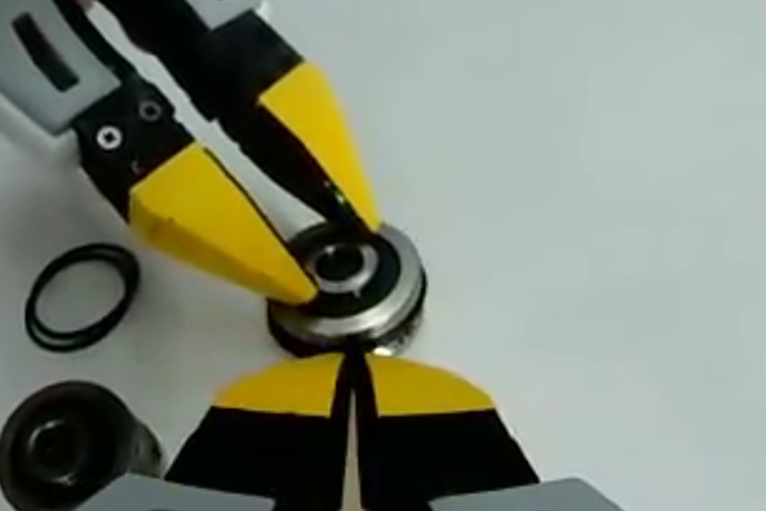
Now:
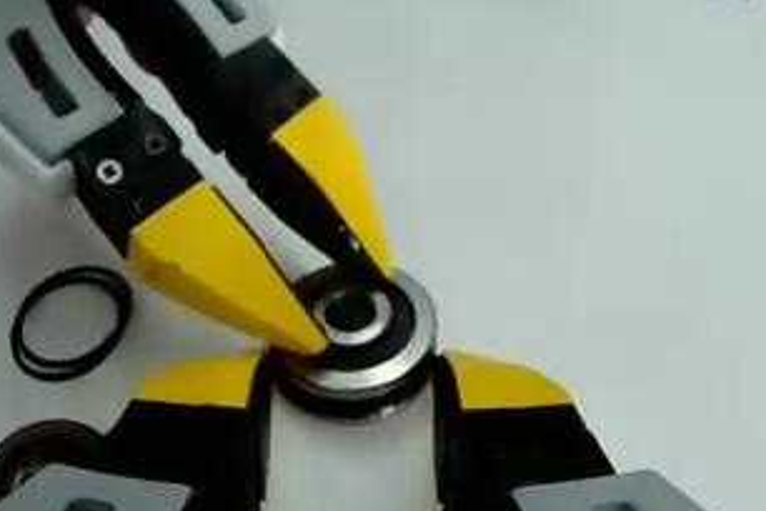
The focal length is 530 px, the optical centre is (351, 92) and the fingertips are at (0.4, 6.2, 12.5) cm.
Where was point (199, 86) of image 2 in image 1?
[189, 57]
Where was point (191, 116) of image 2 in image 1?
[184, 87]
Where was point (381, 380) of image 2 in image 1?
[369, 324]
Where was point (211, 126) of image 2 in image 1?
[203, 95]
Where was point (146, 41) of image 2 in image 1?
[140, 20]
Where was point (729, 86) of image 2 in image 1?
[713, 47]
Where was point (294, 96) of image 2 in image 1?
[278, 62]
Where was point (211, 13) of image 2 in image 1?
out of view
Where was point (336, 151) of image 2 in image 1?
[320, 113]
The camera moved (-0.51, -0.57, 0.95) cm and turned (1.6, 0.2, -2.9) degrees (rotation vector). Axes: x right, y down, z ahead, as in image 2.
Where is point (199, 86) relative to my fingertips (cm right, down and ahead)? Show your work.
Match in image 1: (189, 57)
Lens distortion: too large to triangulate
Estimated depth ~ 13.5 cm
Right of the camera = (x - centre x) * depth / focal length = (199 - 351) * 13.5 / 530 = -3.9 cm
Down from the camera = (y - centre y) * depth / focal length = (86 - 92) * 13.5 / 530 = -0.2 cm
Offset = (right, down, depth) - fingertips = (-3.9, -0.2, 13.5) - (0.4, 6.2, 12.5) = (-4.3, -6.4, 1.0) cm
Between the fingers? no
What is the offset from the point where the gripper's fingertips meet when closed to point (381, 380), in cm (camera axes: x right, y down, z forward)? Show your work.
Match in image 1: (369, 324)
Lens distortion: too large to triangulate
Estimated depth ~ 10.8 cm
Right of the camera ~ 0.7 cm
Down from the camera ~ 6.6 cm
Offset = (right, down, depth) - fingertips = (0.7, 6.6, 10.8) - (0.4, 6.2, 12.5) = (0.3, 0.4, -1.7) cm
Between the fingers? yes
